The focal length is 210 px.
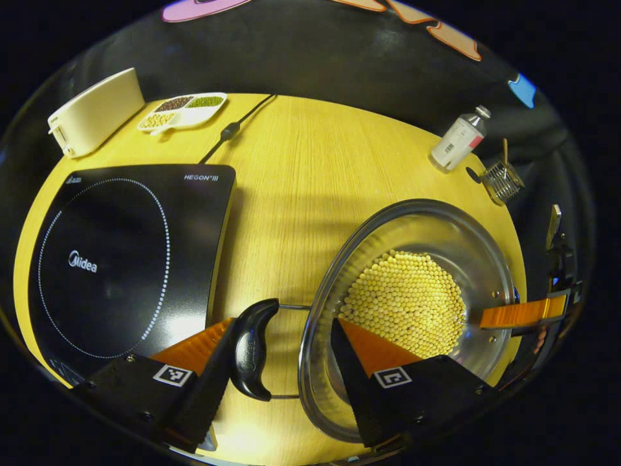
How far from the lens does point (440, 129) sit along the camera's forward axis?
0.40 metres

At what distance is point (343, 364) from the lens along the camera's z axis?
0.10 m

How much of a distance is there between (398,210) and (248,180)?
0.17m

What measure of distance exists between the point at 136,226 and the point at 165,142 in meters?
0.21

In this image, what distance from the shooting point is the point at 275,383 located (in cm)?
13.5

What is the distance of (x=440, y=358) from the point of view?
69 mm

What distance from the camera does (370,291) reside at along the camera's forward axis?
0.18 meters

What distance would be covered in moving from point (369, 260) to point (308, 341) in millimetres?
111

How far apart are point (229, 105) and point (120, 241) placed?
34.7cm

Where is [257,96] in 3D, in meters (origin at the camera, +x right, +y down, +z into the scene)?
(-0.102, -0.331, 0.336)

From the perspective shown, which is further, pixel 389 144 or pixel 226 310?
pixel 389 144

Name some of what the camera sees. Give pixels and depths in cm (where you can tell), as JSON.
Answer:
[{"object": "small bottle", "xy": [458, 139]}, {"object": "toaster", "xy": [96, 113]}, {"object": "induction cooktop", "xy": [125, 252], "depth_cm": 11.6}, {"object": "wooden table", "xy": [300, 181], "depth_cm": 24.1}, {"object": "steel pot", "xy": [417, 222], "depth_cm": 16.7}, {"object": "wire holder", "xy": [502, 181]}]

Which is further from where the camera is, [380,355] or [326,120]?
[326,120]

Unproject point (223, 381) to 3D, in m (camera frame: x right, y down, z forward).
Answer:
(-0.044, 0.091, 0.076)

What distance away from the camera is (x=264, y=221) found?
0.680 ft

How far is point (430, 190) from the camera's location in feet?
0.94

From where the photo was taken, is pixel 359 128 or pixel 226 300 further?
pixel 359 128

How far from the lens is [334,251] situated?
20.7cm
